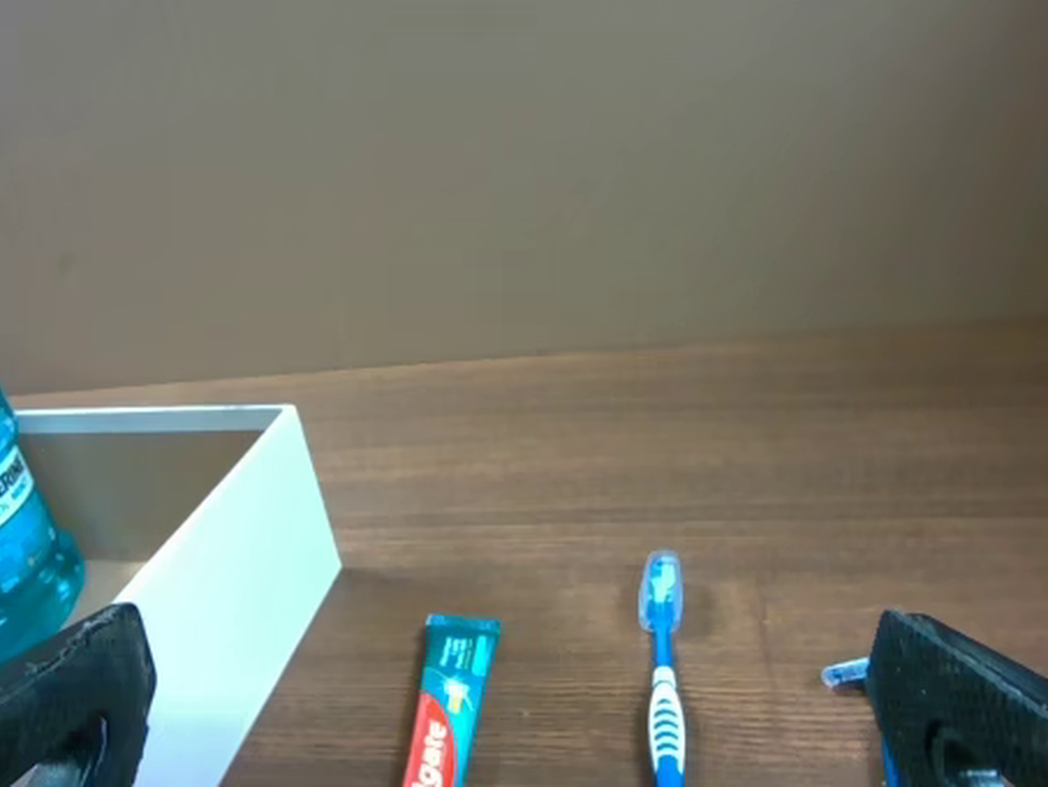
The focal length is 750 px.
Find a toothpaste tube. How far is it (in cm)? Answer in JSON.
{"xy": [461, 637], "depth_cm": 33.6}
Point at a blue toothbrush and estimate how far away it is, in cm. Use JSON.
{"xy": [662, 598], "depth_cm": 33.2}
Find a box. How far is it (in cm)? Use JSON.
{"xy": [179, 487], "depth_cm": 38.6}
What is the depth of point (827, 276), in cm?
58.4
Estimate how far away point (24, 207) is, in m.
0.605
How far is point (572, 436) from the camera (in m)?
0.504
